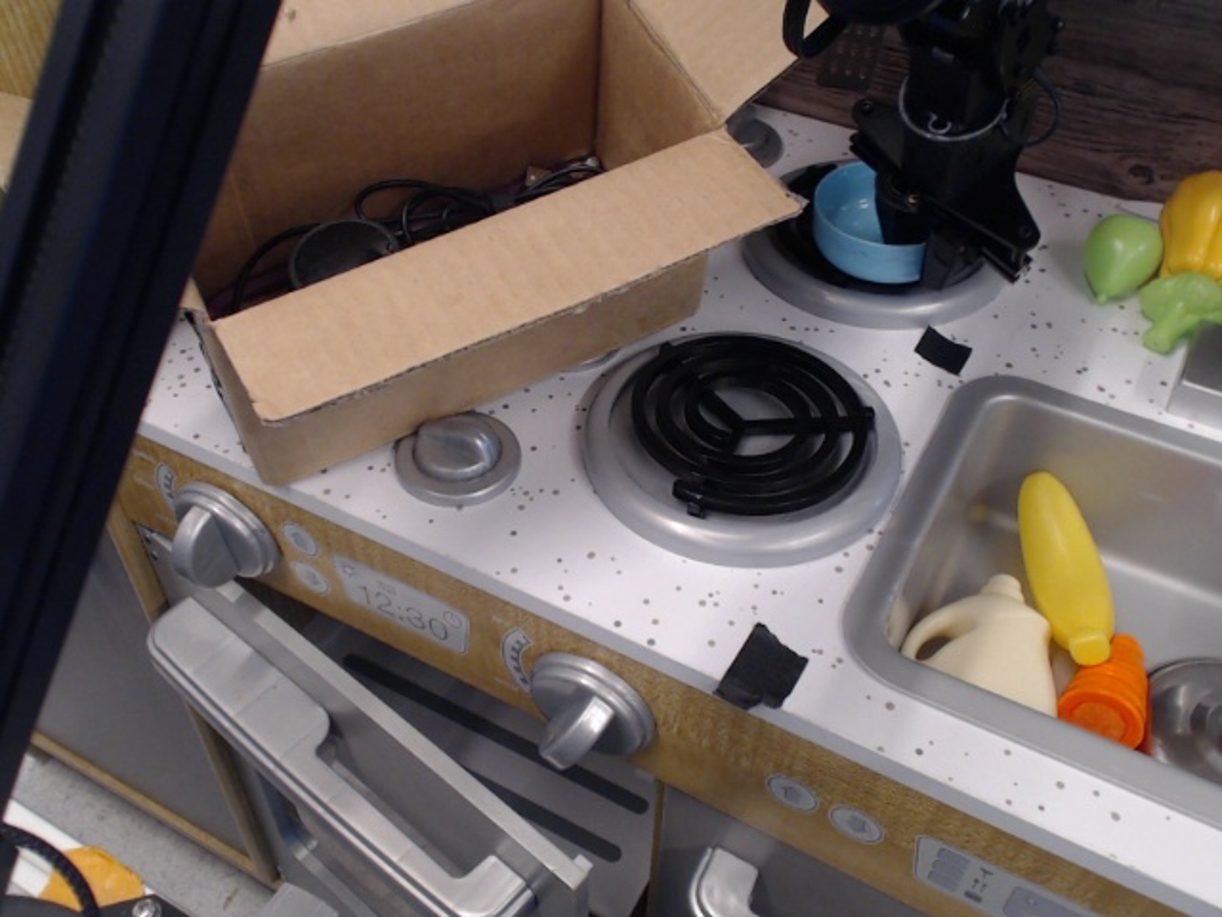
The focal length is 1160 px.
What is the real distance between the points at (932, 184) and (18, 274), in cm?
39.6
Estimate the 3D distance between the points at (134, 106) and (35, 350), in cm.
3.7
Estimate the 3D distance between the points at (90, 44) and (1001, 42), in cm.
32.3
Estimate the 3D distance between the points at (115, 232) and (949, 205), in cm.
39.2
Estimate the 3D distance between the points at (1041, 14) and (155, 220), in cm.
34.4
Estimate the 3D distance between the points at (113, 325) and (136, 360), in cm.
0.8
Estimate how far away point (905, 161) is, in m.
0.488
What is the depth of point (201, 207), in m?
0.169
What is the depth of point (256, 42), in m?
0.164
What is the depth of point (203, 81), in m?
0.160
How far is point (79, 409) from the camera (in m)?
0.168
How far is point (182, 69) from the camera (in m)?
0.156
